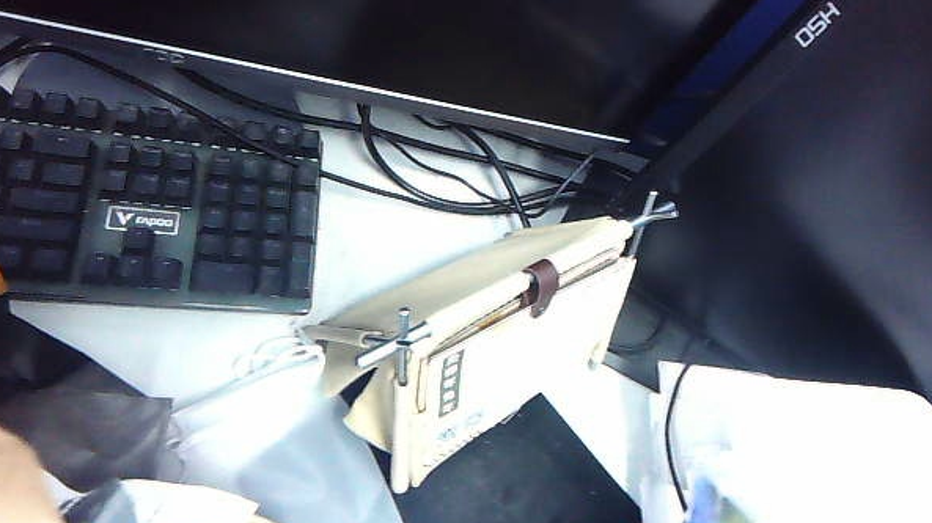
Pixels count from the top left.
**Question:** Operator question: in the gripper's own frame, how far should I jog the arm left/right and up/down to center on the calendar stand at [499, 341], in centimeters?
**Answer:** right by 1.6 / down by 21.6

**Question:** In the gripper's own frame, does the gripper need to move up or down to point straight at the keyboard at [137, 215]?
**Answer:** down

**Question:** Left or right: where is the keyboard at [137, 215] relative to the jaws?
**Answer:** left

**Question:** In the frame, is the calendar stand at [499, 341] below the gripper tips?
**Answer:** no

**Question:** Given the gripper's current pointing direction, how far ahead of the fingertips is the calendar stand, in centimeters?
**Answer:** 27.0

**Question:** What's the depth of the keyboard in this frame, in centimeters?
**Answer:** 47.1

